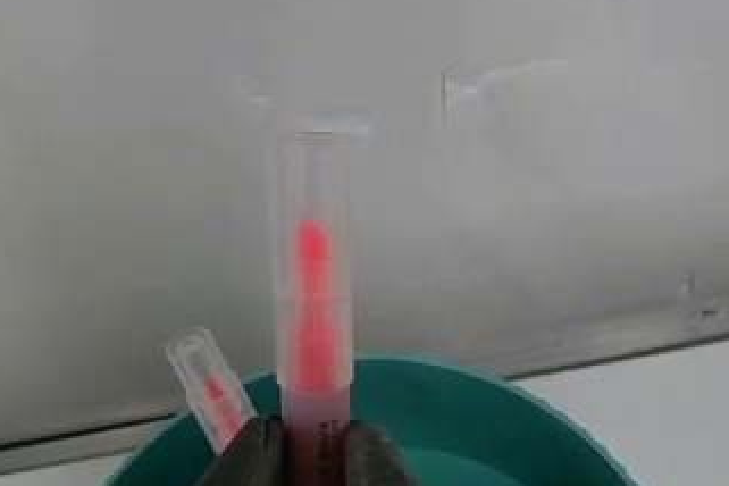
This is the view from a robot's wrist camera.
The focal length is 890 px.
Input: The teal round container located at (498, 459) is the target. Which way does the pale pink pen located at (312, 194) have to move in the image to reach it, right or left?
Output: right
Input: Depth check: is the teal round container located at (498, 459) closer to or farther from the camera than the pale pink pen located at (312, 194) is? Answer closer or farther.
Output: farther
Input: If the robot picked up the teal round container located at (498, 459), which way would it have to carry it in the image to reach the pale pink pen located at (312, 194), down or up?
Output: up
